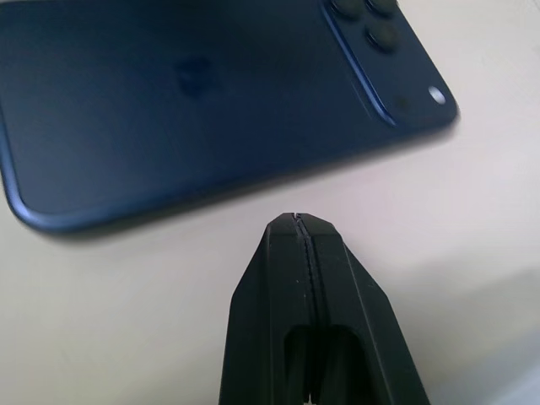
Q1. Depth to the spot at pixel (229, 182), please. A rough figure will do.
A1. 4 in

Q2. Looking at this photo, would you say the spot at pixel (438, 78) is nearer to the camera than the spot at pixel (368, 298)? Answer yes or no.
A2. no

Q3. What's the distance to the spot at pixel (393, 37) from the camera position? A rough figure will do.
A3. 6 in

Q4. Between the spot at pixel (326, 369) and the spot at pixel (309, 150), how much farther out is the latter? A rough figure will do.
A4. 2 in

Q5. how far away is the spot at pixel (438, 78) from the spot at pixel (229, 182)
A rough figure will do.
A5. 5 in

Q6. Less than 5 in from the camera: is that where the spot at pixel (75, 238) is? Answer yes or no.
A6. yes

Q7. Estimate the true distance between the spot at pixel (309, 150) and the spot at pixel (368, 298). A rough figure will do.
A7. 3 in

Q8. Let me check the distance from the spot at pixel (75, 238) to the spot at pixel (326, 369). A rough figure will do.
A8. 3 in

